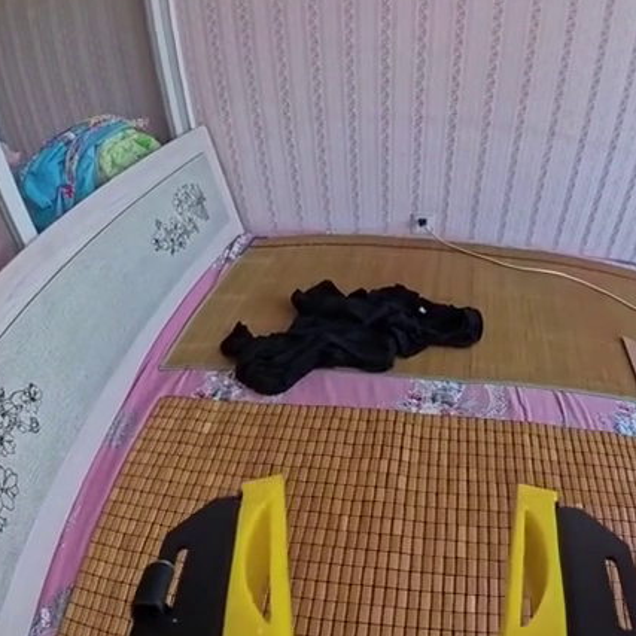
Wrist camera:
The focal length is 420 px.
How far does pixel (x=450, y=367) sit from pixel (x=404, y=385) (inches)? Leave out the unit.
5.7
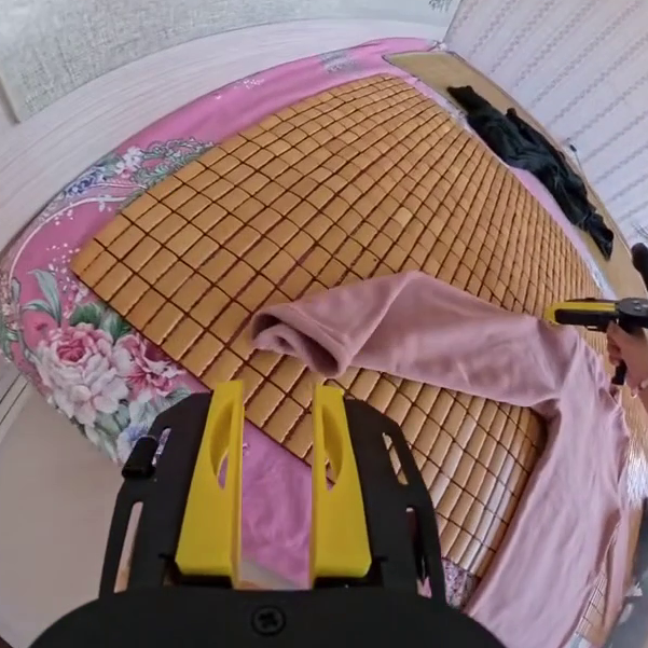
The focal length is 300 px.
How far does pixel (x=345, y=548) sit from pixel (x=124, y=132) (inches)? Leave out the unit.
17.1
